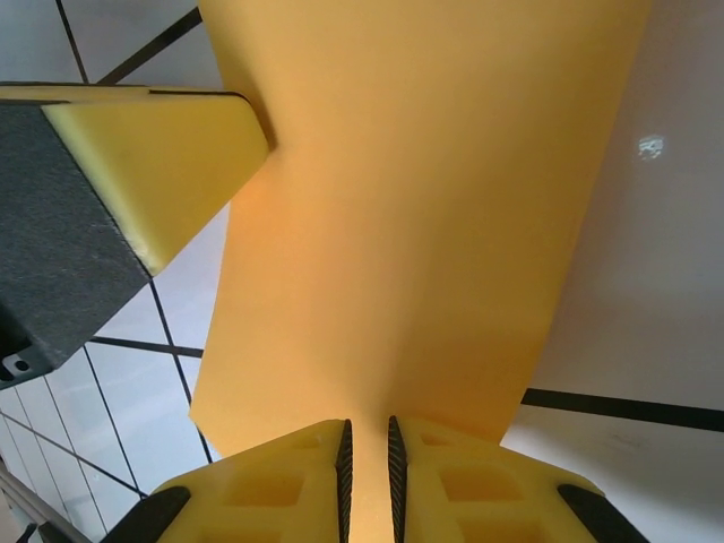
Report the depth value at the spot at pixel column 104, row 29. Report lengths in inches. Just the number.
5.6
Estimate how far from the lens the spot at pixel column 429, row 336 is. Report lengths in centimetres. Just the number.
9.5
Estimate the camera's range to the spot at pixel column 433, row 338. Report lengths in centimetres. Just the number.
9.4
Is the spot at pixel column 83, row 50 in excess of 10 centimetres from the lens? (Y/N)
Y
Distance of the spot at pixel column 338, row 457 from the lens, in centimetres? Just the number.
7.6
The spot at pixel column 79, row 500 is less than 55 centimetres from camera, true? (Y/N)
Y
